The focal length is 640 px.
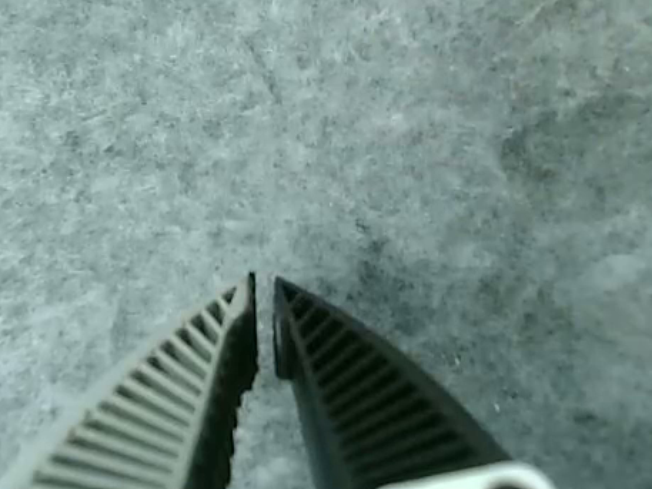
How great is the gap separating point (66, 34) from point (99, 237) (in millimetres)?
61

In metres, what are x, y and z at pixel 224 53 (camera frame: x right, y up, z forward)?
(-0.028, 0.054, 0.179)

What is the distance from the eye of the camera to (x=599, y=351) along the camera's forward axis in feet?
0.53

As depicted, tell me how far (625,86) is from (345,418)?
12.4 cm

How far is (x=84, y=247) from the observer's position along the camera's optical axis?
0.18m

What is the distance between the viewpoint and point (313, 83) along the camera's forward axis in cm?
17.6

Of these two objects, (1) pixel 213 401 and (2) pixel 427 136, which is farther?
(2) pixel 427 136

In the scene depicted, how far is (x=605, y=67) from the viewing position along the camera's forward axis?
0.555 feet

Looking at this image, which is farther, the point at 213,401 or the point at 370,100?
the point at 370,100

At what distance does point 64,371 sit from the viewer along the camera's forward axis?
0.17 meters

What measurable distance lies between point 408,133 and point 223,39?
0.193ft

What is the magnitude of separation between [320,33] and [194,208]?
2.36 inches

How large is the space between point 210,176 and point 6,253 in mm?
60

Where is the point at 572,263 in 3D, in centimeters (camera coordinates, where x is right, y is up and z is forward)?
(6.3, -0.5, 16.4)

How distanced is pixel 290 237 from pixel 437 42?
0.219 ft

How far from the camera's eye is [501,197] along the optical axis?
167 mm

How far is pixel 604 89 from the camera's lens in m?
0.17

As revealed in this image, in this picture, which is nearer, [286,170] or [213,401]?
[213,401]

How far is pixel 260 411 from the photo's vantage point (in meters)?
0.16

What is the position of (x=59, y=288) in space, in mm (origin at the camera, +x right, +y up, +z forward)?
(-72, -12, 175)

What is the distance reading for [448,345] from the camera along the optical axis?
164mm
